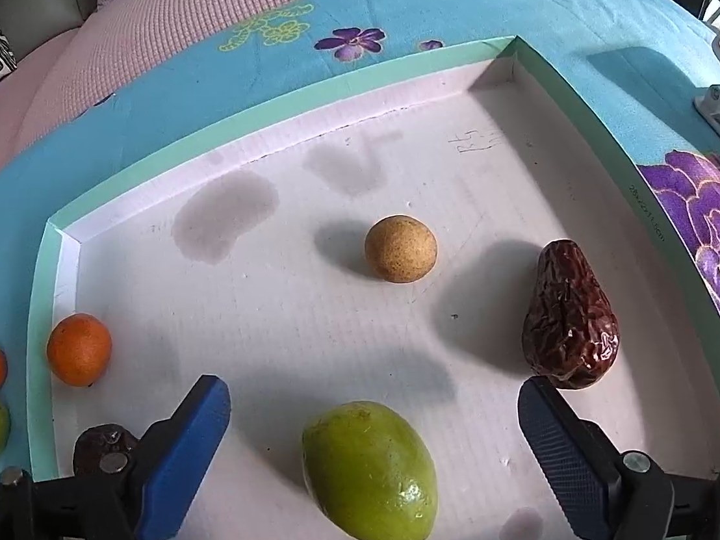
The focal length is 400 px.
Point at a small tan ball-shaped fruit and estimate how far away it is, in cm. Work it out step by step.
Location: (399, 243)
Endpoints: (364, 249), (437, 249)
Size in pixels = 437 − 364 = 73 px
Physical size ≈ 2.6 cm
Distance = focal length × physical size / size in pixels = 400 × 2.6 / 73 = 14.2 cm
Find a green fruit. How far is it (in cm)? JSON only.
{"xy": [371, 480], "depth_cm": 9.9}
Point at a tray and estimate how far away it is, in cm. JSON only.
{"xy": [219, 255], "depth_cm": 17.9}
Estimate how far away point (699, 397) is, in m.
0.113
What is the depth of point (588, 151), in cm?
15.6
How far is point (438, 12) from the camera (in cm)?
23.9
